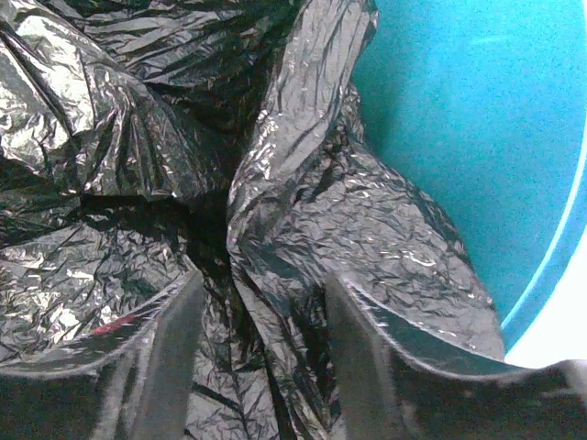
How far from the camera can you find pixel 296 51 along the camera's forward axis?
0.459ft

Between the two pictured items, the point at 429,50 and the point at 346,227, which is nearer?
the point at 346,227

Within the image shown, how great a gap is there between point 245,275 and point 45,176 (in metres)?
0.07

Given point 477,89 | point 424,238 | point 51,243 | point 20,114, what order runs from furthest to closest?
point 477,89, point 424,238, point 51,243, point 20,114

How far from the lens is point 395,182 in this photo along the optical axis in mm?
167

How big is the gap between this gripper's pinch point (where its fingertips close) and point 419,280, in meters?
0.06

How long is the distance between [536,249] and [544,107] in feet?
0.19

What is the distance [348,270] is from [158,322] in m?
0.07

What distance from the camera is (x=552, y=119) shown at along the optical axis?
0.16 metres

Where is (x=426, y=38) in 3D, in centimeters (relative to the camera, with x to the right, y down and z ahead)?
(6.5, -8.9, 19.8)

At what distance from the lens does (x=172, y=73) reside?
14.2cm

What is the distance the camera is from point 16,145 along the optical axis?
0.344ft

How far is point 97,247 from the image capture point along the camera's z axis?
0.14 meters

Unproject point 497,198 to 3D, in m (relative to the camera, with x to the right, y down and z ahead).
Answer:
(0.090, -0.009, 0.178)

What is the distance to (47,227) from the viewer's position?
0.14 m

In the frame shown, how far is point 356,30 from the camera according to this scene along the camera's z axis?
0.15 meters

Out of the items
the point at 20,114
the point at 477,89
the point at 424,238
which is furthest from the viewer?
the point at 477,89

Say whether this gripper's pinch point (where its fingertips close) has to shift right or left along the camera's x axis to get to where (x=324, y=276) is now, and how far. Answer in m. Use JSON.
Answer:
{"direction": "right", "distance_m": 0.021}

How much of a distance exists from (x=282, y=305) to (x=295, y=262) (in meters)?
0.02

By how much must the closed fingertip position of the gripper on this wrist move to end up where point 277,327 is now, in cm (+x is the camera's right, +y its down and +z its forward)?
(0.6, 1.1, -3.0)

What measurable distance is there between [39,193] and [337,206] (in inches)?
4.26

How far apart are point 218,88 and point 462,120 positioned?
0.378 ft

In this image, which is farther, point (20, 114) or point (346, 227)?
point (346, 227)

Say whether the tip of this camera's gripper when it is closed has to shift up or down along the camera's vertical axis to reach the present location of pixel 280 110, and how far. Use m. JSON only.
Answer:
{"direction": "up", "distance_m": 0.059}

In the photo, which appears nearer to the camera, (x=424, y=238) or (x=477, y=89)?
(x=424, y=238)

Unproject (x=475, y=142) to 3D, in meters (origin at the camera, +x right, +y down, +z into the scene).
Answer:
(0.084, -0.036, 0.187)

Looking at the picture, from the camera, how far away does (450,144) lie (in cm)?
19.7
